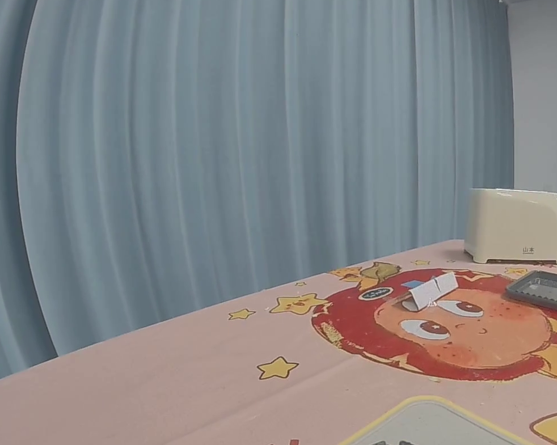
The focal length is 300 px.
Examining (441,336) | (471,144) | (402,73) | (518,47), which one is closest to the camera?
(441,336)

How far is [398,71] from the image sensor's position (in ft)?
4.452

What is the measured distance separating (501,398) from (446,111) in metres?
1.834

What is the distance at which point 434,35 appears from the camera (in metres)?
1.485

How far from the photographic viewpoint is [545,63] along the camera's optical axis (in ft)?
5.976

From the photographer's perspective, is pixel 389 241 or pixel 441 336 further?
pixel 389 241

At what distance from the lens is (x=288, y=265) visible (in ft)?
3.609

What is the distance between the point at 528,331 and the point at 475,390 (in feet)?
0.442

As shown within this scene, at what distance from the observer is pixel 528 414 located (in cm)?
12.0

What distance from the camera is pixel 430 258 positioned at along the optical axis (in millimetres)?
595

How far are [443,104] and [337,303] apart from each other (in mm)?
1663

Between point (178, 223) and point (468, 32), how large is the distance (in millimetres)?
2192

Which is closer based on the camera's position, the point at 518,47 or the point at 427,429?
the point at 427,429

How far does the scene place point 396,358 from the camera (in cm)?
23.1

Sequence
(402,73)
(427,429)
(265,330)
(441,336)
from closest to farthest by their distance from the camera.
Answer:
(427,429), (441,336), (265,330), (402,73)

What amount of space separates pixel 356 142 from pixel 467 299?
1.042m

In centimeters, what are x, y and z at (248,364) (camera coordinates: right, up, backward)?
(-3.4, -13.1, -26.7)

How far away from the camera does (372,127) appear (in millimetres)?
1302

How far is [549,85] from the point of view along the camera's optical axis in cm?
181.7

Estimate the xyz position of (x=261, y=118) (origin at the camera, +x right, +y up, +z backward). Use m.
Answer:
(-0.069, 0.349, -1.038)

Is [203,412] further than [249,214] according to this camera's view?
No

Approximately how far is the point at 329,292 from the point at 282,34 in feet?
3.271

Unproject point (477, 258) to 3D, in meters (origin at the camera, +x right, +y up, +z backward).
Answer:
(0.403, -0.060, -0.515)
